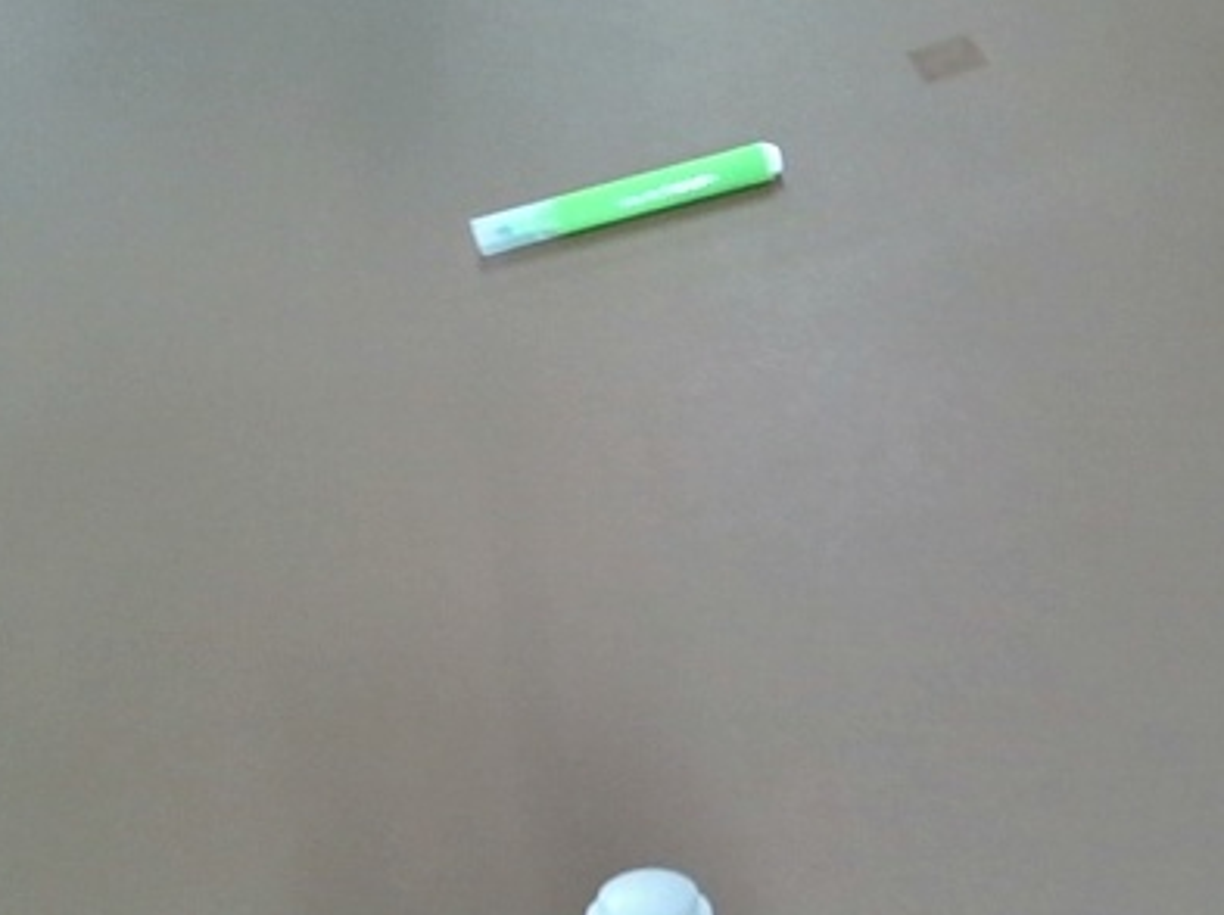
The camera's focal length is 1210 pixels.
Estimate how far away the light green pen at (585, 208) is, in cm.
50.6
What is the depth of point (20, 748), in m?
0.42
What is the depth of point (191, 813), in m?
0.40
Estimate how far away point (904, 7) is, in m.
0.55
